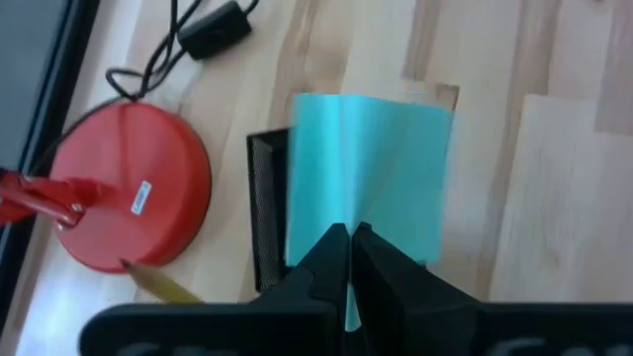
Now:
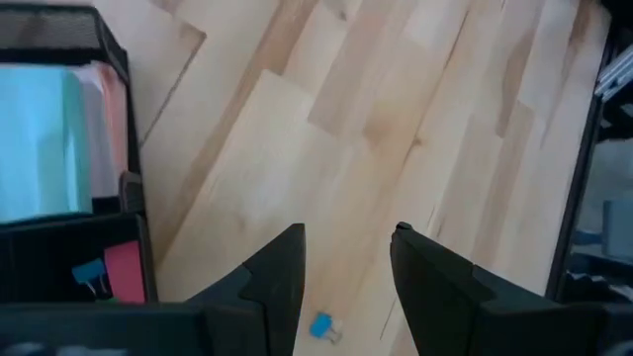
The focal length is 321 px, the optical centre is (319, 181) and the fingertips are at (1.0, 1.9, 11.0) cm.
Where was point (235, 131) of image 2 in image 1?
[517, 166]
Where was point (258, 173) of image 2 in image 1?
[555, 205]
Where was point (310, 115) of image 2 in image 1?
[596, 123]
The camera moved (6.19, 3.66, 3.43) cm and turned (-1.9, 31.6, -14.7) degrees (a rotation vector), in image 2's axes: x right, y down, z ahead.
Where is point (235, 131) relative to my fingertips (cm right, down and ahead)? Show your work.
Same point in image 1: (517, 166)
Lens distortion: small
Corrected for the turn = (517, 166) rotated by (1.9, -31.6, 14.7) degrees = (320, 181)
Disparity in x = 320 − 235 = 85 px
Pixels from centre = 320 − 319 = 1 px
Depth = (focal length × move right − pixels from centre × move ahead) ÷ disparity = (321 × 6.19 − 1 × 3.43) ÷ 85 = (1986.99 − 3.43) ÷ 85 = 1983.56 ÷ 85 = 23.3 cm
Right of the camera = (x − centre x) × depth ÷ focal length = (235 − 319) × 23.3 ÷ 321 = -6.1 cm
Down from the camera = (y − centre y) × depth ÷ focal length = (131 − 181) × 23.3 ÷ 321 = -3.6 cm
Offset = (right, down, depth) − fingertips = (-6.1, -3.6, 23.3) − (1.0, 1.9, 11.0) = (-7.1, -5.5, 12.3) cm
Between the fingers? no
